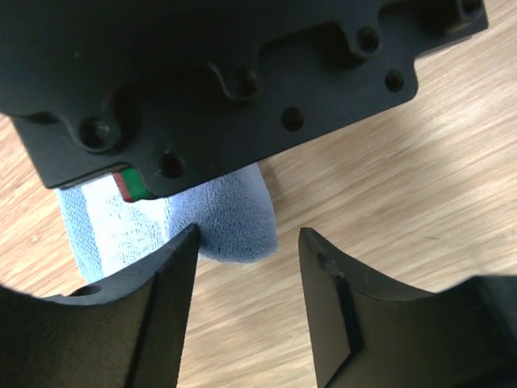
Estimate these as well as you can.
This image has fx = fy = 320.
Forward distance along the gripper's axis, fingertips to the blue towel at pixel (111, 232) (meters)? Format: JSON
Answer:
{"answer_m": 0.019}
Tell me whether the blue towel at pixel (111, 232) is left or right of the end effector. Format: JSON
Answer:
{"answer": "left"}
